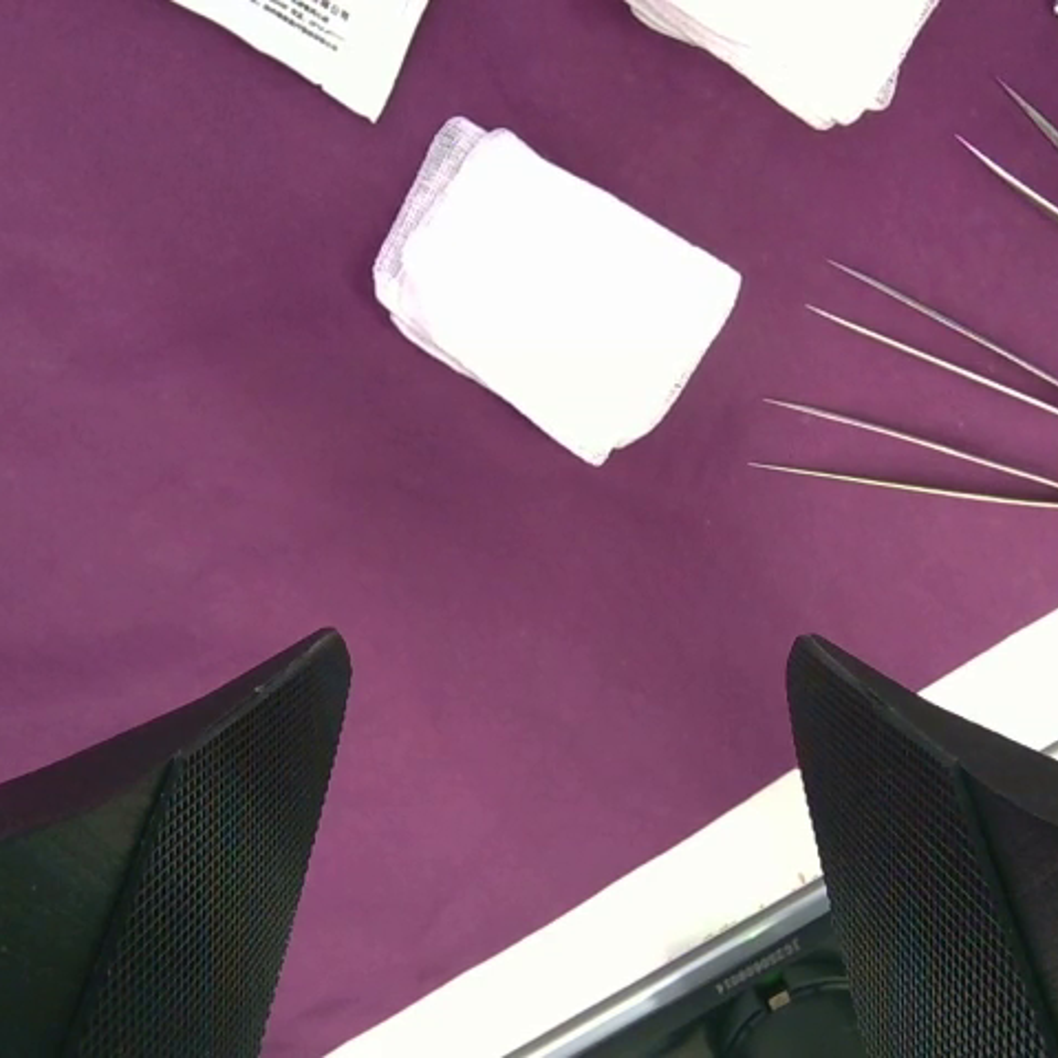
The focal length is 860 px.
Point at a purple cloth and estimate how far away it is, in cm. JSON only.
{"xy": [120, 441], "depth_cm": 21.7}
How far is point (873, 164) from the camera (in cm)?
21.6
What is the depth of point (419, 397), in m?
0.222
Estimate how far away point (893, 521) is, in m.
0.251
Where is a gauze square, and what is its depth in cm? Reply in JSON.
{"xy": [558, 320], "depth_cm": 20.7}
